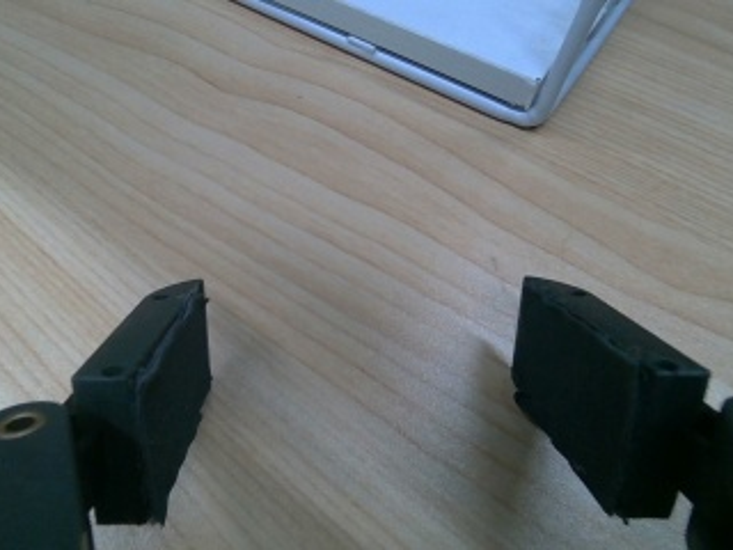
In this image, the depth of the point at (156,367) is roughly 70 millimeters.
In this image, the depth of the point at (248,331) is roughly 137 millimeters.
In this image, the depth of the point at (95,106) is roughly 178 millimeters.
